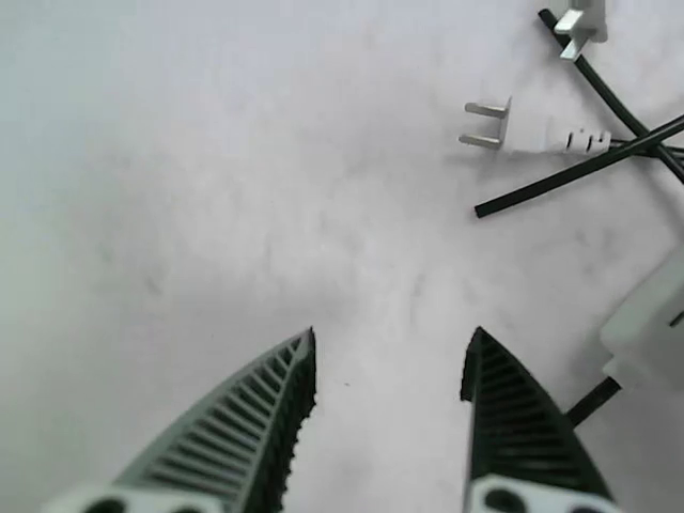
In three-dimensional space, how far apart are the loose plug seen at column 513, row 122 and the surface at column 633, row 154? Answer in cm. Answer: Roughly 4.5 centimeters.
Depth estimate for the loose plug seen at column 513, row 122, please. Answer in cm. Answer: Close to 18.1 centimeters.
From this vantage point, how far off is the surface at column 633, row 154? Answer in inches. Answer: I'd say 7.0 inches.
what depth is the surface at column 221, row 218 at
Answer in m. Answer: Its depth is about 0.209 meters.
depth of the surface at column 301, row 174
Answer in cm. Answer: It's roughly 20.5 centimeters from the lens.
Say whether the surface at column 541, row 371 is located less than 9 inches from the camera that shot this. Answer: Yes.
